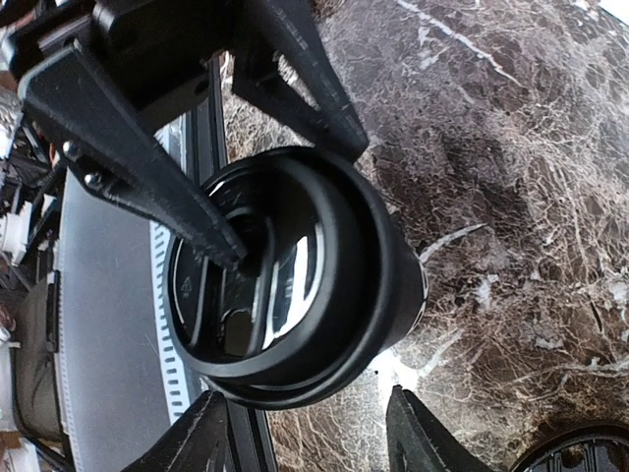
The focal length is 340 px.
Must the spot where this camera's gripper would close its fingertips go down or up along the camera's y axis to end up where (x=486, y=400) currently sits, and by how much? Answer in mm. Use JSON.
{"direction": "down", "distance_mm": 39}

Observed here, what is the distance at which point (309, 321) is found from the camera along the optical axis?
0.079 metres

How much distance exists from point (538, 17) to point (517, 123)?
0.314 ft

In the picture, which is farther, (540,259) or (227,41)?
(540,259)

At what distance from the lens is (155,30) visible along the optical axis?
0.089 metres

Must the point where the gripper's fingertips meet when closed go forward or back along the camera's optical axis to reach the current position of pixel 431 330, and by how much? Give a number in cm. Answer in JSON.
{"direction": "forward", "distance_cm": 8.5}

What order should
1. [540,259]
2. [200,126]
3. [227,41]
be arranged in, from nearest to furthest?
[227,41] < [540,259] < [200,126]

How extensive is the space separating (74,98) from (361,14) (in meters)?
0.268

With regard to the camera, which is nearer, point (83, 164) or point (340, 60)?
point (83, 164)

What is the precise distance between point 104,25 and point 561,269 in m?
0.223

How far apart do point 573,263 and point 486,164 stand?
0.077 metres

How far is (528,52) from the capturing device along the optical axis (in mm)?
168

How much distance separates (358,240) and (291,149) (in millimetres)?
39

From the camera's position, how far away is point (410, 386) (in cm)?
17.8

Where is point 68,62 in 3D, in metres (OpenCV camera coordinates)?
(-0.062, -0.046, 0.065)

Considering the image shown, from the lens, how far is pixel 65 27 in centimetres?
7.3

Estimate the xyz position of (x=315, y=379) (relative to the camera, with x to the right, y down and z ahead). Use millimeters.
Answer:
(3, 39, 87)

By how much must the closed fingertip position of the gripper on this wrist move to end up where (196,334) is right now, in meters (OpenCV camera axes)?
(-0.034, -0.021, 0.005)

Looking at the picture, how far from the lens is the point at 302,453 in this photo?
205 millimetres

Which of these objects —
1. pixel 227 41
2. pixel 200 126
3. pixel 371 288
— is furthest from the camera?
pixel 200 126

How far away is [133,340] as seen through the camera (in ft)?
1.104

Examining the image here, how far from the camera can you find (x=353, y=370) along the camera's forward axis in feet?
0.274

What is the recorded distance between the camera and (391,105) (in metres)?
0.220

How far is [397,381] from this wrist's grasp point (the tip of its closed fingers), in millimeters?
110

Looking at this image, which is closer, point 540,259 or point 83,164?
point 83,164

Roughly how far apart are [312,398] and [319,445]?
15.0 centimetres

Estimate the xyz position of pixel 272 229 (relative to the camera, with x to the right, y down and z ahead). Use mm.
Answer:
(-9, -2, 96)
